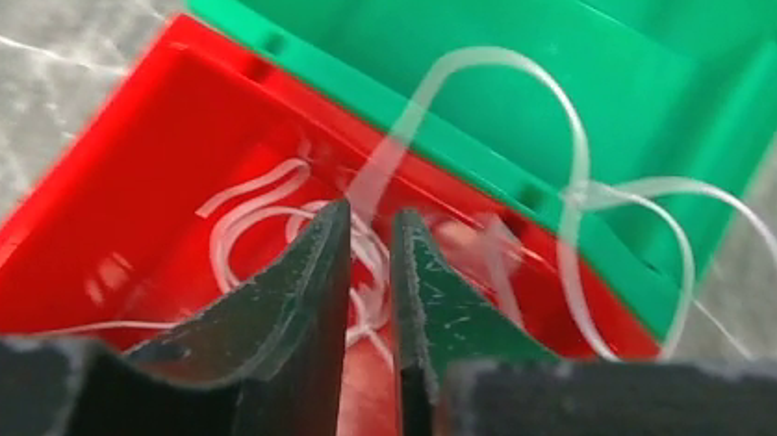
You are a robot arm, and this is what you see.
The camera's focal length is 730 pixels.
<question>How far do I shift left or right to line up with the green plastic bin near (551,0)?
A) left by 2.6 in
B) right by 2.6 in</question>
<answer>B)</answer>
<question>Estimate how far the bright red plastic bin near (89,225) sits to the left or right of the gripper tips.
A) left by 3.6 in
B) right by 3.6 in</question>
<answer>A)</answer>
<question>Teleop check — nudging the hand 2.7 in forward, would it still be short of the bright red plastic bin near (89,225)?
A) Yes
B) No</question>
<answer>B)</answer>
